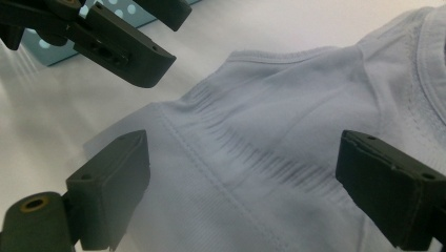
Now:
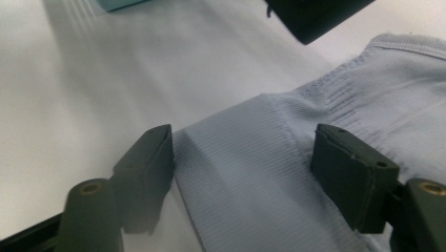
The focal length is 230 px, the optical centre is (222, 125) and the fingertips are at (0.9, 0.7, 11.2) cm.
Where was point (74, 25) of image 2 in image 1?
[20, 80]
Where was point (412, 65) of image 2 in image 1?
[245, 69]
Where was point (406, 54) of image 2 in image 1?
[243, 62]
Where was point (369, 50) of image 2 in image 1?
[224, 64]
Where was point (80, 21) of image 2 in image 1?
[25, 76]
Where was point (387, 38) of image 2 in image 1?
[233, 54]
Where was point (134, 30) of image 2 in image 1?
[68, 77]
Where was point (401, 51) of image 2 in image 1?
[239, 62]
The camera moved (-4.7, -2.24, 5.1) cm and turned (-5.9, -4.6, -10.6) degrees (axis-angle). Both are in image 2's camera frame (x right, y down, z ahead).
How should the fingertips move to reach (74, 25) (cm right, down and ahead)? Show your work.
In image 1: (20, 80)
Lens distortion: small, but the shift is too small to rely on once the turn is undone
Depth by eye ~ 16.6 cm
Right of the camera ~ -10.9 cm
Down from the camera ~ -7.3 cm
Offset = (right, down, depth) - fingertips = (-10.9, -7.3, 16.6) - (0.9, 0.7, 11.2) = (-11.8, -8.0, 5.4) cm
Between the fingers? no
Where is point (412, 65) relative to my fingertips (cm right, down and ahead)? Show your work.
In image 1: (245, 69)
Lens distortion: small
With the camera's turn undone = (245, 69) rotated by (5.9, 4.6, 10.6) degrees = (277, 50)
Parallax in x = 277 - 412 = -135 px
Pixels from centre = 277 - 222 = 55 px
Depth = (focal length * move right - pixels from centre * move ahead) / parallax = (230 * (-4.7) - 55 * 5.1) / (-135) = (-1081 - 280.5) / (-135) = -1361.5 / (-135) = 10.1 cm
Right of the camera ~ 8.5 cm
Down from the camera ~ -2.7 cm
Offset = (right, down, depth) - fingertips = (8.5, -2.7, 10.1) - (0.9, 0.7, 11.2) = (7.6, -3.4, -1.1) cm
Between the fingers? no
